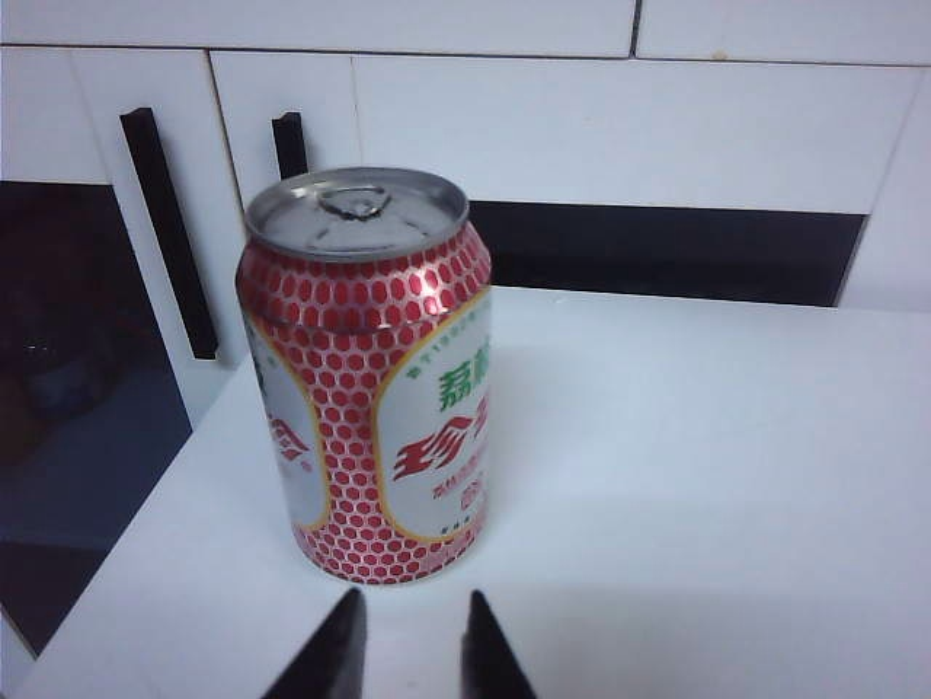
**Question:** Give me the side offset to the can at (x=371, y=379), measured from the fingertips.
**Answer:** Left 16 millimeters

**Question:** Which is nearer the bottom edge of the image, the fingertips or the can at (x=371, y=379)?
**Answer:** The fingertips

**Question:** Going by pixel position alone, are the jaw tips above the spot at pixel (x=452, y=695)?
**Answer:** Yes

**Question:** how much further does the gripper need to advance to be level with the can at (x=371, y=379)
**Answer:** 66 millimeters

